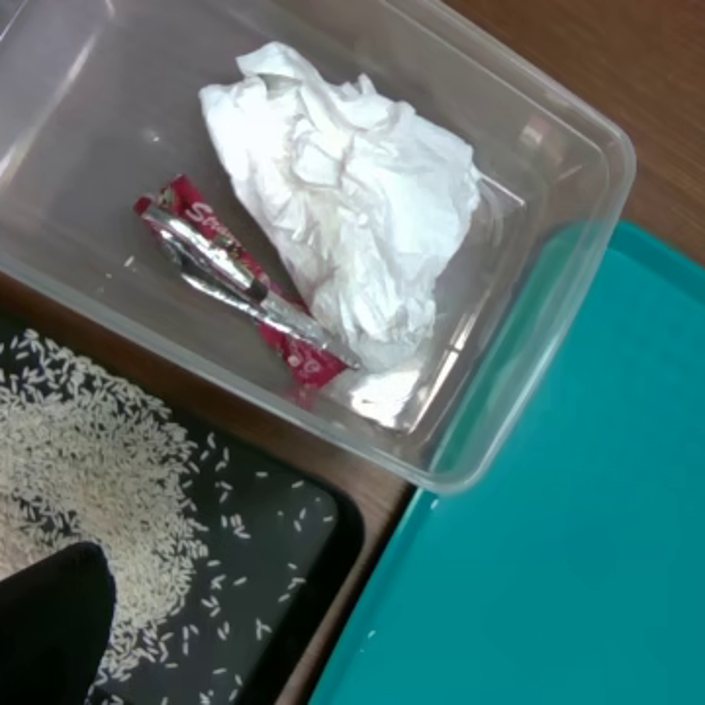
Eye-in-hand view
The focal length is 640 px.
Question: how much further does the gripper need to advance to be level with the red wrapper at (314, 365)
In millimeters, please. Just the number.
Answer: 233

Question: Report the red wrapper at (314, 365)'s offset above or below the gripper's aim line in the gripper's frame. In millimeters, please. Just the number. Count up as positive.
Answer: -83

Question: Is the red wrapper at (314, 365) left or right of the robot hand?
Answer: left

